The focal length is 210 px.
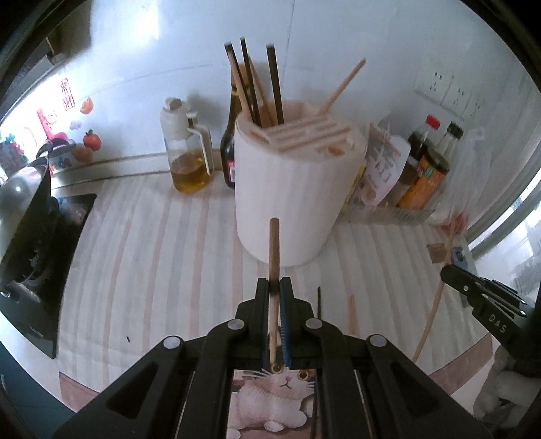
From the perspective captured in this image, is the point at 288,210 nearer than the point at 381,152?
Yes

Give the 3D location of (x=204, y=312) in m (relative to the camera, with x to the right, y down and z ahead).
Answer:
(-0.096, 0.120, 0.269)

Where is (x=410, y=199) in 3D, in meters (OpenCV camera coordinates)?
(0.280, -0.060, 0.345)

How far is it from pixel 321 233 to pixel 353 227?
14.6 centimetres

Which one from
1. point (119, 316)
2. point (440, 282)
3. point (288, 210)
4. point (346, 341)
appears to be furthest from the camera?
point (440, 282)

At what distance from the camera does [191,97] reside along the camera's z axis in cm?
28.9

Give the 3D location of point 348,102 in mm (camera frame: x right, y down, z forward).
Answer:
(140, -233, 307)

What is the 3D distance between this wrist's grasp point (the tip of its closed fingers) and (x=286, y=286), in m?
0.02

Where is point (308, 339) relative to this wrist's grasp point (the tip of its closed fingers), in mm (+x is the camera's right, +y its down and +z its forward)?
(14, 8, -60)

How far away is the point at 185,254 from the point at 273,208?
187 mm

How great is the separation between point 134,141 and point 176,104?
0.17m

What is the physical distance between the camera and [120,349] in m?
0.21

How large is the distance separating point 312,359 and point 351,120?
40.3 centimetres

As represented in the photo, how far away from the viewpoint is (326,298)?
0.30 metres

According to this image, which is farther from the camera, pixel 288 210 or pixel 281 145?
pixel 288 210

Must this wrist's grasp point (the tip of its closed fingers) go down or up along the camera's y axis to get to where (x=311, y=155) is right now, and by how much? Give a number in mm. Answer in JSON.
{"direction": "up", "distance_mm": 96}

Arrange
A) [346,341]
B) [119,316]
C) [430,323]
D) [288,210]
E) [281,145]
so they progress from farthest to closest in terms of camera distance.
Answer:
1. [430,323]
2. [119,316]
3. [288,210]
4. [281,145]
5. [346,341]

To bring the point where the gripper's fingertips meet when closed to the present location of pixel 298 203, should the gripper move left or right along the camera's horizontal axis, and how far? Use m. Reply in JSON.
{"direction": "right", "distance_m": 0.025}

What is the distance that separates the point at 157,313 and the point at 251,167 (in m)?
0.25

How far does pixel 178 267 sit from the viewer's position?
11.81 inches

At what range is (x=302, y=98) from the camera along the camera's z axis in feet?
1.01

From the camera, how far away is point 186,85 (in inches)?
10.56

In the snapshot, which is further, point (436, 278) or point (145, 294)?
point (436, 278)

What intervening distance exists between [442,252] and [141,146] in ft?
2.38

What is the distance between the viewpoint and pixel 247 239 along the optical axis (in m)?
0.29

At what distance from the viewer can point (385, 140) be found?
0.26 meters

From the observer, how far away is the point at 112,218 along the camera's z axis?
33.0 cm
